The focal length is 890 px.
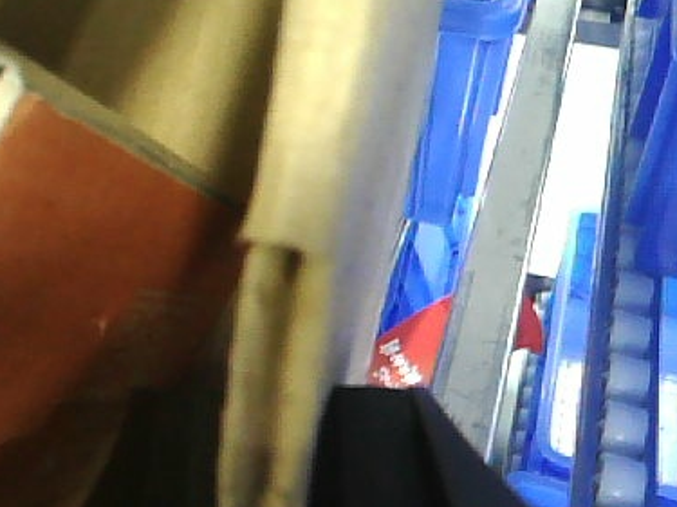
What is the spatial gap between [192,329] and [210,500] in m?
0.077

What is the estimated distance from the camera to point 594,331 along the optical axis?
544 mm

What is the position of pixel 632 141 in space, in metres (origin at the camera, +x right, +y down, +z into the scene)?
(0.192, -0.074, 0.599)

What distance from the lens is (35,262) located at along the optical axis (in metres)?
0.109

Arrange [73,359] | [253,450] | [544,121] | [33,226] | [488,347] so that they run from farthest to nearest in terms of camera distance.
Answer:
[544,121]
[488,347]
[73,359]
[33,226]
[253,450]

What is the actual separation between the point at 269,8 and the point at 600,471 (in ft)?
1.085

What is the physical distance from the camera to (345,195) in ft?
0.271

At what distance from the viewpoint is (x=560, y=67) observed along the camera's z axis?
682 millimetres

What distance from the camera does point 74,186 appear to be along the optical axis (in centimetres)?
11.1

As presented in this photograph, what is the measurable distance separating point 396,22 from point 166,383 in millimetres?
84

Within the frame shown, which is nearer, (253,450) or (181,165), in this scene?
(253,450)

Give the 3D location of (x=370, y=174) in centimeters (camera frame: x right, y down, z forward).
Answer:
(0.4, -0.9, 10.5)

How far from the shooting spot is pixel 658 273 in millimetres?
573

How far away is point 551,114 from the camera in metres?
0.630

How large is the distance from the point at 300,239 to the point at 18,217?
0.041 metres

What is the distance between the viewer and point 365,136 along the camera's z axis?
0.089 m

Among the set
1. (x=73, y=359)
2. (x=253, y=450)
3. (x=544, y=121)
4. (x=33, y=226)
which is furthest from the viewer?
(x=544, y=121)

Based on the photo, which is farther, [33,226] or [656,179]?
[656,179]

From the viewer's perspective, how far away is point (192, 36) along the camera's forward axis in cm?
26.9

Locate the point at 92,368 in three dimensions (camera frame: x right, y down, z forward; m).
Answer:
(-0.037, 0.017, 0.133)

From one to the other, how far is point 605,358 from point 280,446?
0.478 m
